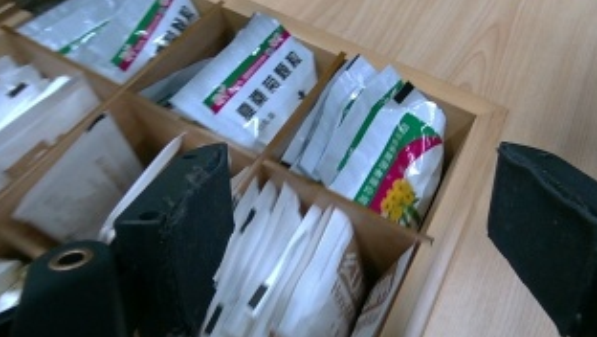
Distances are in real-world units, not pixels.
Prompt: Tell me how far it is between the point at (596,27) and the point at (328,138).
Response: 30.8 centimeters

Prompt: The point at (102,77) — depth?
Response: 18.6 centimeters

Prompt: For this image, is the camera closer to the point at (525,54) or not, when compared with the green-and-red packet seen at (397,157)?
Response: Nope

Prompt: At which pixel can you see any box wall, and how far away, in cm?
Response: (444,240), 14.6 centimeters

